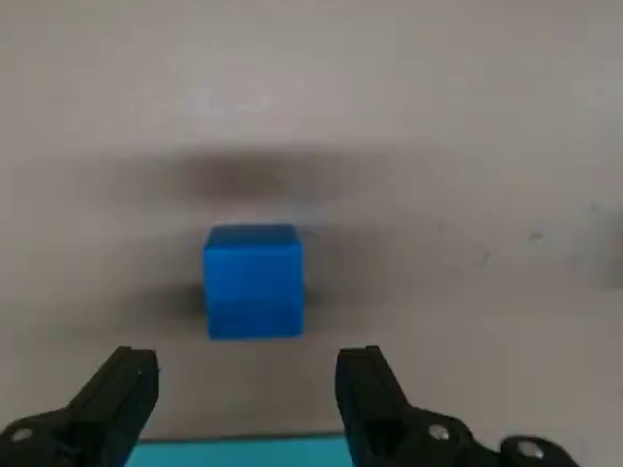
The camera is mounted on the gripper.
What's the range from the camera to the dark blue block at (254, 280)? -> 8.2 in
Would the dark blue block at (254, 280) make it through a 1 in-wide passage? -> No
